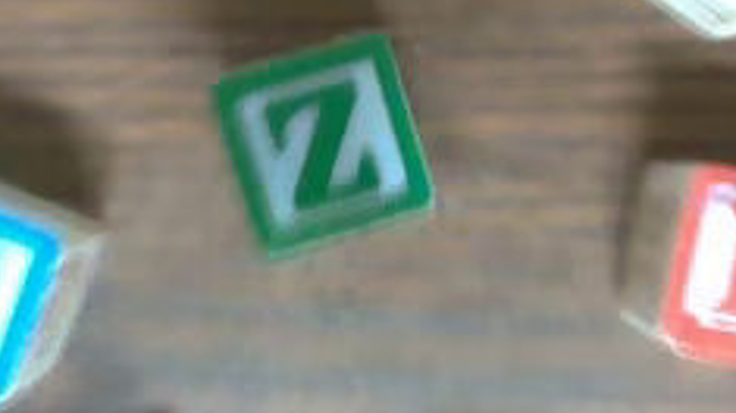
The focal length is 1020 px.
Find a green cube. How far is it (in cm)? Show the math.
Pixel: (317, 123)
Opposite edges: (297, 53), (349, 233)
Size in pixels = √((349 - 297)² + (233 - 53)²) = 187 px
True size ≈ 3.0 cm
Distance = focal length × true size / size in pixels = 1020 × 3.0 / 187 = 16.4 cm
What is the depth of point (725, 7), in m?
0.17
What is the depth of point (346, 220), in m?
0.16
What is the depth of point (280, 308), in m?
0.20
